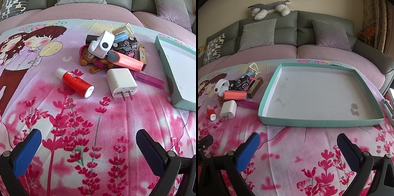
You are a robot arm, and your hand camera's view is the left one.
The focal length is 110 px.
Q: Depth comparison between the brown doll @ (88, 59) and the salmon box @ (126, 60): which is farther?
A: The brown doll
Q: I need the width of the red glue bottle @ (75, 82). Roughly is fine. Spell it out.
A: Twenty-one millimetres
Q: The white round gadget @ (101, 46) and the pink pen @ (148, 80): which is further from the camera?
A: The pink pen
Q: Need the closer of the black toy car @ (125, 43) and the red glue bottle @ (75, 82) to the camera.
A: The red glue bottle
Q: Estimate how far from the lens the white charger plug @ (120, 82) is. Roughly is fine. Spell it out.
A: One hundred sixty-three millimetres
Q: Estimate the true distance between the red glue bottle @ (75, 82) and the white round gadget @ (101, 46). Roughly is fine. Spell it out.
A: Sixty-eight millimetres
